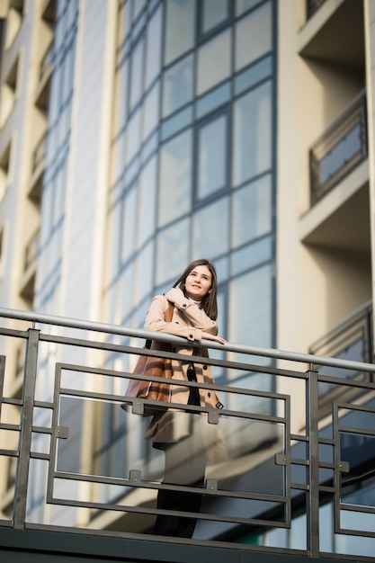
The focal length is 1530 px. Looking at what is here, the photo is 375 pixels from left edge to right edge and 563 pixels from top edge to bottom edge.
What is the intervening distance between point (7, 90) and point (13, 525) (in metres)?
52.4

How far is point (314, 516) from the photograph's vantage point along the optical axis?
10.0 m

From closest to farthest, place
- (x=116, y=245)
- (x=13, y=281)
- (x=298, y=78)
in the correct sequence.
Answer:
(x=298, y=78)
(x=116, y=245)
(x=13, y=281)

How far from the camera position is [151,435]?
9.83 m

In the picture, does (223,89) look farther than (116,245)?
No

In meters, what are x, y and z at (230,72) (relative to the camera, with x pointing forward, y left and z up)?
(27.17, -0.76, 3.71)

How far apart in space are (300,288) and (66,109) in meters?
23.5

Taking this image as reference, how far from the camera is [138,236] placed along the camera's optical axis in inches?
1210

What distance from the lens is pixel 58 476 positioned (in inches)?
367

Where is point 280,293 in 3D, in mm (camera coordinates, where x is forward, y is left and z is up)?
(23781, -1437, -188)

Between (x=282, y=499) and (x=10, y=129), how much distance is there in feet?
159

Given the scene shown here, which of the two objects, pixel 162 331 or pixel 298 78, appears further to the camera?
pixel 298 78

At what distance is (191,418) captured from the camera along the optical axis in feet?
32.9

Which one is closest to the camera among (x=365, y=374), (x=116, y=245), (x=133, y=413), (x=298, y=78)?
(x=133, y=413)

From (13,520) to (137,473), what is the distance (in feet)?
3.29

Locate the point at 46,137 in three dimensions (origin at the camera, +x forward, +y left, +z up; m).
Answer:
(50.33, 4.64, 4.74)

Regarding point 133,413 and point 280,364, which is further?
point 280,364

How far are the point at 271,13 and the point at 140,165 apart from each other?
6.39 m

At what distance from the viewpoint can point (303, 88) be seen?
25.4 meters

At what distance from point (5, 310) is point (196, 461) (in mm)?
1595

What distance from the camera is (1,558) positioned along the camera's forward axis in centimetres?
881

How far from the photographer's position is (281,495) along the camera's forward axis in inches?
396

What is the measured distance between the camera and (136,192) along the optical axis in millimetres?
31708
